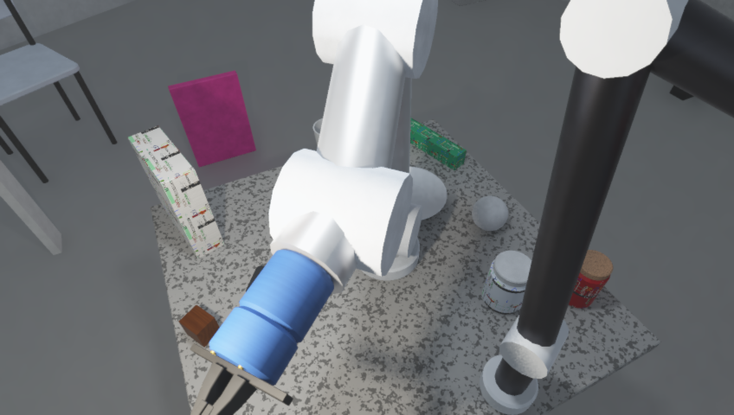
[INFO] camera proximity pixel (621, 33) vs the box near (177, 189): Pixel (621, 33).
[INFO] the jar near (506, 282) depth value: 71.7 cm.
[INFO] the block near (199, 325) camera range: 72.4 cm.
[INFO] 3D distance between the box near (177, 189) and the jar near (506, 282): 58.3 cm.
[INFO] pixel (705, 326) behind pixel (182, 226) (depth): 79.3 cm.
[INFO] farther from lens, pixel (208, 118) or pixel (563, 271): Pixel (208, 118).
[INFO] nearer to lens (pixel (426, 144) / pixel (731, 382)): Pixel (426, 144).
